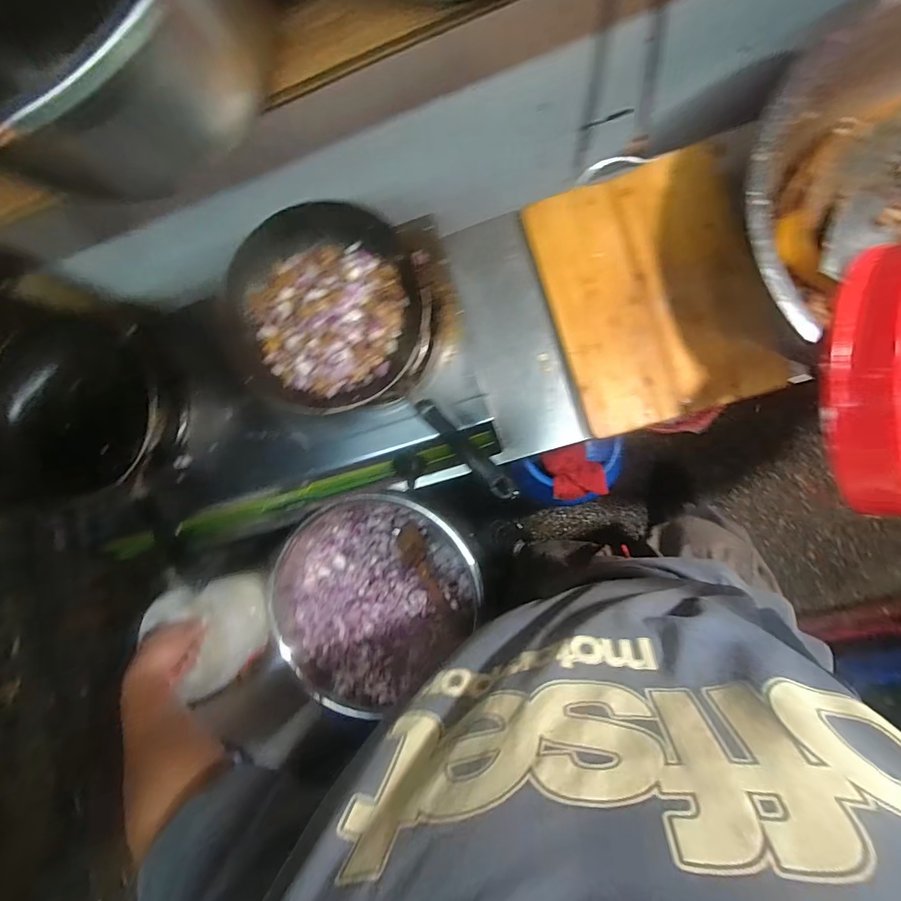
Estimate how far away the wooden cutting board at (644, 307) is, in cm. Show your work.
Edge pixels: (615, 175), (697, 412)
Physical span ≈ 38.9 cm
Apparent span = √((697 - 615)² + (412 - 175)²) = 251 px
Focal length ≈ 440 px
Depth = focal length × physical span / apparent span = 440 × 38.9 / 251 = 68.2 cm
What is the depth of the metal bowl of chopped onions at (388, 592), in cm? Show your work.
Edge pixels: (372, 492), (372, 721)
Physical span ≈ 41.3 cm
Apparent span = 721 - 492 = 229 px
Depth = focal length × physical span / apparent span = 440 × 41.3 / 229 = 79.4 cm
